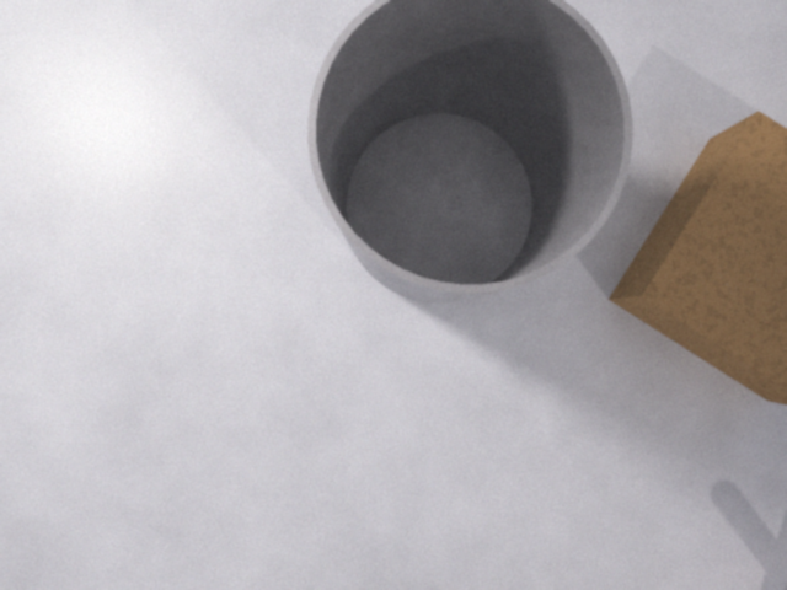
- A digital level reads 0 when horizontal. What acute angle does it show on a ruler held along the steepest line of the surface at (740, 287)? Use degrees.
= 0
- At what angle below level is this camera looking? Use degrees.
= 88
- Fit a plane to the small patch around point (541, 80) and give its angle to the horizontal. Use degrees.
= 90
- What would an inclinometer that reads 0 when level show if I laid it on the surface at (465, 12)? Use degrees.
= 90
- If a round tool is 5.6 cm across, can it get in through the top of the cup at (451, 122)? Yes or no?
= yes
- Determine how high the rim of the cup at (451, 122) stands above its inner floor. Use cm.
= 14.2
